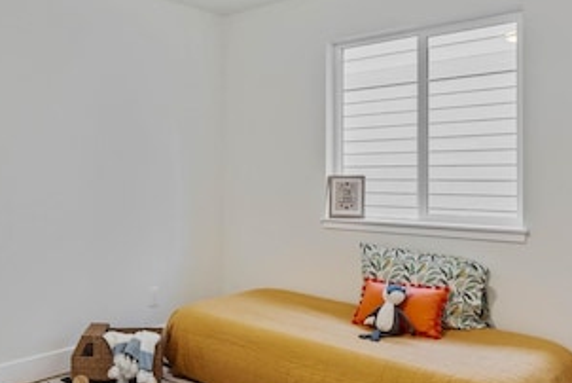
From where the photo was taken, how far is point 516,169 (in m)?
3.29

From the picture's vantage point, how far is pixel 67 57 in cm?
338

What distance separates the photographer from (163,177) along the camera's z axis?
4.01m

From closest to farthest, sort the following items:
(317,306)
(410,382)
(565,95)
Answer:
(410,382)
(565,95)
(317,306)

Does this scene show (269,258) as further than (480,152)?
Yes

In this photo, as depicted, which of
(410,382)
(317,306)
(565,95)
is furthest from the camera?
(317,306)

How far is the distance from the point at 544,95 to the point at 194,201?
231 cm

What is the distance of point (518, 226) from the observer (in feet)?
10.7

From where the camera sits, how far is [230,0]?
411cm

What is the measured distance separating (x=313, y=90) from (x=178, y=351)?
6.21 ft

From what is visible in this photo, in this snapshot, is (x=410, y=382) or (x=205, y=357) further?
(x=205, y=357)

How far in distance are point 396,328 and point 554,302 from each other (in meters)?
0.78

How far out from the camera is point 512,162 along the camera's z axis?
331cm

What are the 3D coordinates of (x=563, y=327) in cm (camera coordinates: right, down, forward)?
(133, 66, 312)

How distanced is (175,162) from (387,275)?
5.34 feet

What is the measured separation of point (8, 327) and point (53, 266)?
412mm

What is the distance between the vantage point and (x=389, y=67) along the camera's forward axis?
3762 millimetres

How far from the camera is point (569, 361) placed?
291 cm

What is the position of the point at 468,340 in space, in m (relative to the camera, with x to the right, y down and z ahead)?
(0.87, 0.72, 3.04)

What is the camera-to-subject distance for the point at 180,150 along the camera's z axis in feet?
13.6

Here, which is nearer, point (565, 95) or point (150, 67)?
point (565, 95)

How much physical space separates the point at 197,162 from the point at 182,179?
7.7 inches

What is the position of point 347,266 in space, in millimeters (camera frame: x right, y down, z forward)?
(369, 470, 3852)
